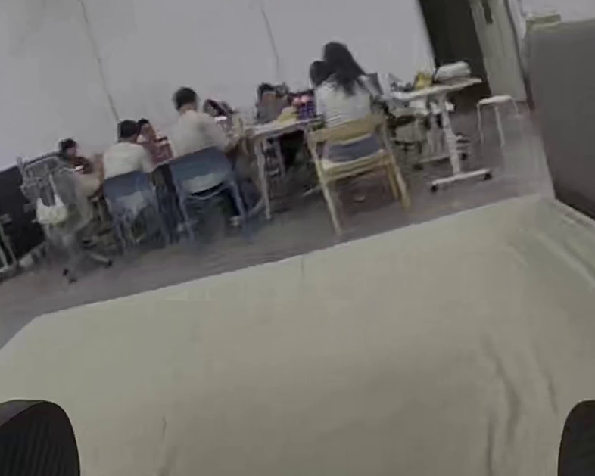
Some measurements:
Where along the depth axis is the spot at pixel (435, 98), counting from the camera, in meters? About 3.195 meters from the camera.
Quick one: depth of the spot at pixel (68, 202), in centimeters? 352.0 centimeters, roughly.
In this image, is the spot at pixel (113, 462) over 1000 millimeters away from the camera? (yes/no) No
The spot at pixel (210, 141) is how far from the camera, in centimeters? Maybe 314.3 centimeters.
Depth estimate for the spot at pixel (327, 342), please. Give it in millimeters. Its depth is about 892 millimeters.
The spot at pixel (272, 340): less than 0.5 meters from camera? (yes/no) No
